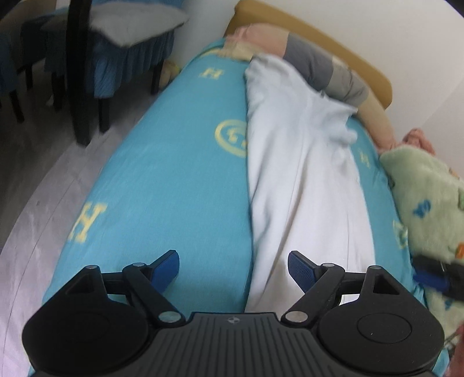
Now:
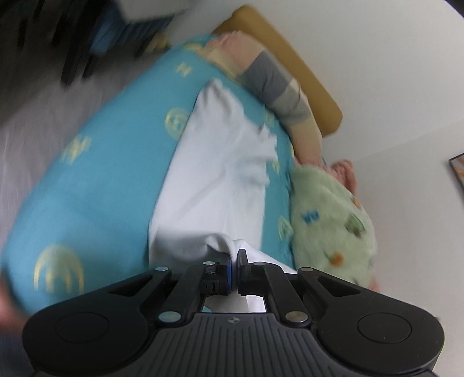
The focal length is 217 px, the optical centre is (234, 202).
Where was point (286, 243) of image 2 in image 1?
[408, 252]
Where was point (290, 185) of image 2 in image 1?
[386, 176]
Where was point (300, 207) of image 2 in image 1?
[408, 200]
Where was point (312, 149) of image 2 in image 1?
[385, 127]
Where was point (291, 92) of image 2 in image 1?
[340, 69]
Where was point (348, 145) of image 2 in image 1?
[406, 112]
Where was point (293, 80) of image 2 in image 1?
[334, 57]
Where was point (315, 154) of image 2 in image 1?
[389, 132]
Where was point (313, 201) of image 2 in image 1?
[419, 188]
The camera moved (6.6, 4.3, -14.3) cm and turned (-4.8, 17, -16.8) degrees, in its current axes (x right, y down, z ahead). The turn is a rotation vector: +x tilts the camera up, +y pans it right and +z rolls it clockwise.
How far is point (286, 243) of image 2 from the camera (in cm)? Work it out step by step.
Same point in image 1: (408, 252)
Lens distortion: too large to triangulate
Depth ≈ 58.1 cm
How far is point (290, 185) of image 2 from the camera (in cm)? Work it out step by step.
Same point in image 1: (386, 176)
Lens distortion: too large to triangulate
Depth ≈ 67.9 cm
